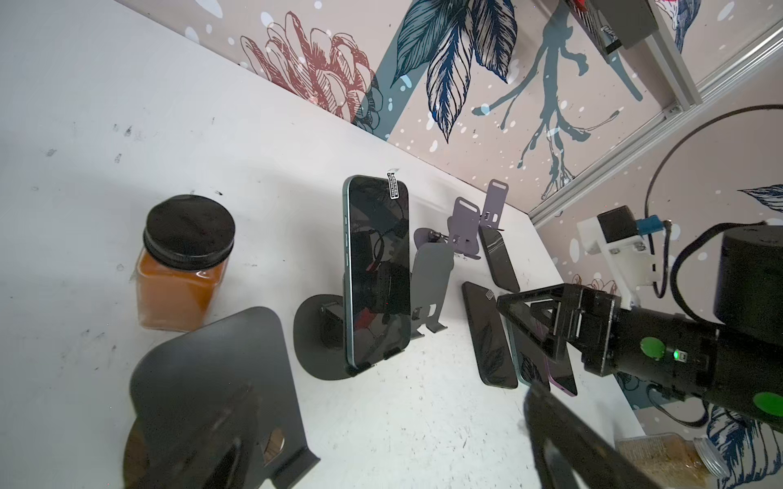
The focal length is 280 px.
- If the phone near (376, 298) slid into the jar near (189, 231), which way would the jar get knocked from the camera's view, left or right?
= left
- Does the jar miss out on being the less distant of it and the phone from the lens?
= no
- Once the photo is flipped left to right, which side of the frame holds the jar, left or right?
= right
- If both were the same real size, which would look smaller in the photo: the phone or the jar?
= the phone
